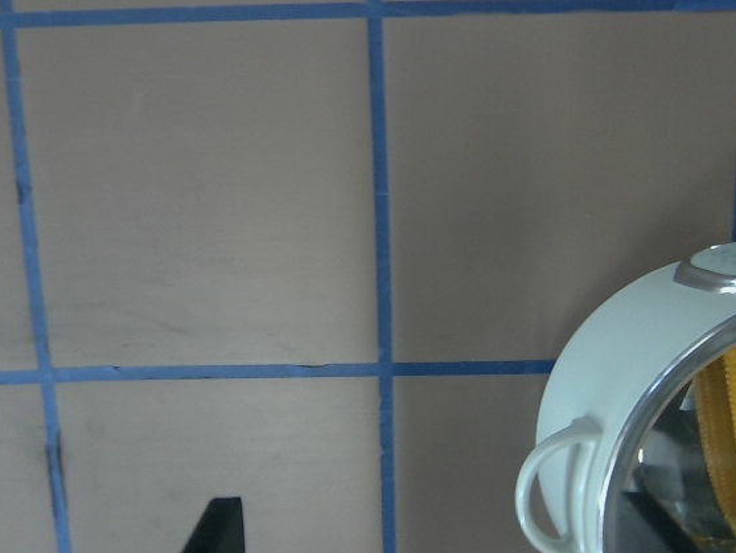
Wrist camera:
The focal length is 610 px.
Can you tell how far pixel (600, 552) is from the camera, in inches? 11.4 inches from the camera.
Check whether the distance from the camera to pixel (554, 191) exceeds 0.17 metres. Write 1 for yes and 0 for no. 1
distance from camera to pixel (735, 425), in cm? Maybe 34.3 centimetres.
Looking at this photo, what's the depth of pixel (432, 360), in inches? 16.6 inches from the camera.
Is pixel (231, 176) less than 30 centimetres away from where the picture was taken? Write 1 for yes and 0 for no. 0
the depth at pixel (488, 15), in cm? Approximately 39.3 centimetres.
